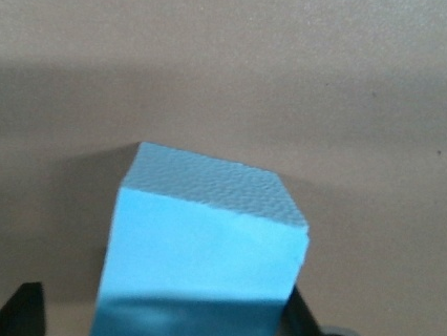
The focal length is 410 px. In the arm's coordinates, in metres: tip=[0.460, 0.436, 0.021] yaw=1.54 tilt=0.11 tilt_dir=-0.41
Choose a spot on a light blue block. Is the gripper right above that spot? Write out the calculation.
Light blue block: at (199, 256)
Spot straight below the gripper: (159, 291)
Gap right in the image ≈ 0.016 m
Gap up in the image ≈ 0.035 m
Image right, in the arm's axes = (cos(yaw), sin(yaw)) = (cos(1.54), sin(1.54)) = (0.031, 1.000)
Image up, in the arm's axes = (-sin(yaw), cos(yaw)) = (-1.000, 0.031)
Move = gap right * image right + gap up * image up = 0.016 * (0.031, 1.000) + 0.035 * (-1.000, 0.031) = (-0.035, 0.017) m
Target = tip + move = (0.460, 0.436) + (-0.035, 0.017) = (0.425, 0.453) m
Distance to move = sqrt((-0.035)^2 + 0.017^2) = 0.039 m
Lined up (within 0.02 m)? 0.039 >= 0.02, so no
